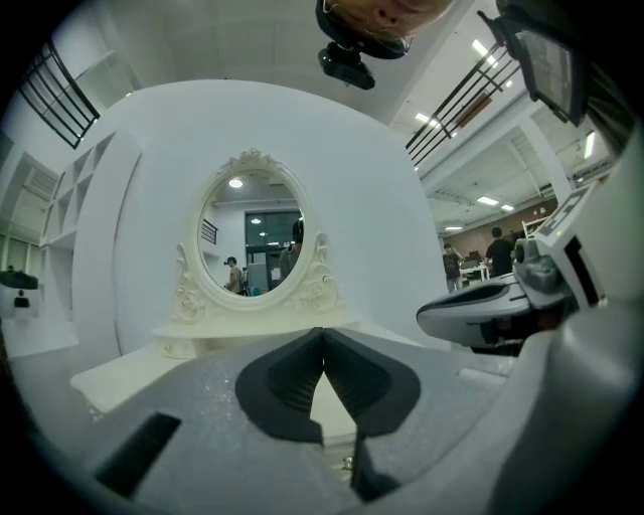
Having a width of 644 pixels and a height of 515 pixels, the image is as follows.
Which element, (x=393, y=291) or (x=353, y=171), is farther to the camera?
(x=353, y=171)

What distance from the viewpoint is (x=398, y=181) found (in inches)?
32.74

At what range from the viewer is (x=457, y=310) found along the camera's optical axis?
96mm

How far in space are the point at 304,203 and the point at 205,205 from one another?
447 mm

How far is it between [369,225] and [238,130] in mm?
917

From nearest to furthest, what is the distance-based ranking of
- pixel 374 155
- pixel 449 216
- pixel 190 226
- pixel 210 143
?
pixel 190 226 → pixel 210 143 → pixel 374 155 → pixel 449 216

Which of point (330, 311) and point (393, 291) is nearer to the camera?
point (330, 311)

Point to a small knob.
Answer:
(346, 462)

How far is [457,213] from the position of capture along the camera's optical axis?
419.5 cm

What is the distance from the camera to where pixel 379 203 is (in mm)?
753

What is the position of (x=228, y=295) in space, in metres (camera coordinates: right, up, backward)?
(-0.357, -0.146, -0.512)

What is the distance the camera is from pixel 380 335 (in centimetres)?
53.9

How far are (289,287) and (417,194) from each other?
94.3cm

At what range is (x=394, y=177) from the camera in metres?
0.830

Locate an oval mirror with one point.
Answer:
(251, 235)

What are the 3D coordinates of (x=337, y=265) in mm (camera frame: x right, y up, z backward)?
(59, -36, -637)

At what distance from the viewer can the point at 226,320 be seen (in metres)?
0.486

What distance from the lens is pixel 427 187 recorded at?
8.960 feet

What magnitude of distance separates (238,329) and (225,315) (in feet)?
0.310
